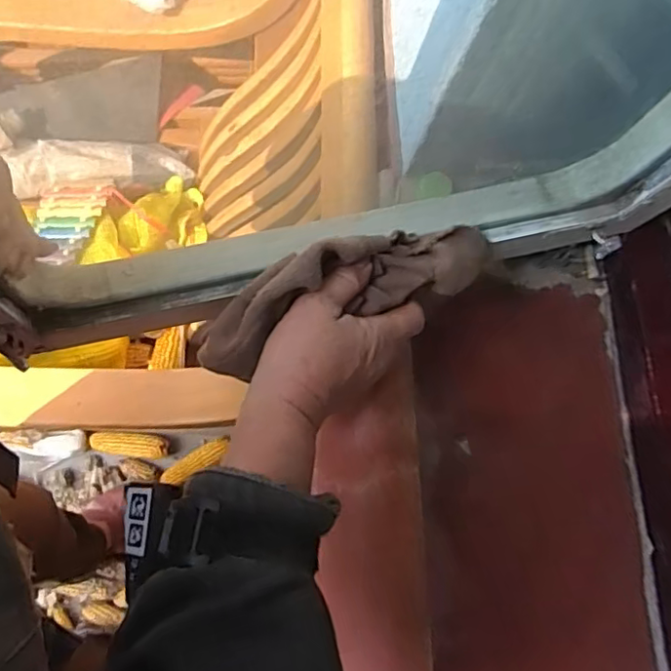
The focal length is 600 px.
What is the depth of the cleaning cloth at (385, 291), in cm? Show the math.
Opposite edges: (197, 352), (484, 236)
Real size ≈ 20.3 cm
Size in the image = sqrt((484 - 197)^2 + (352 - 236)^2) = 310 px
Distance from the camera = focal length * real size / size in the image = 600 * 20.3 / 310 = 39.3 cm
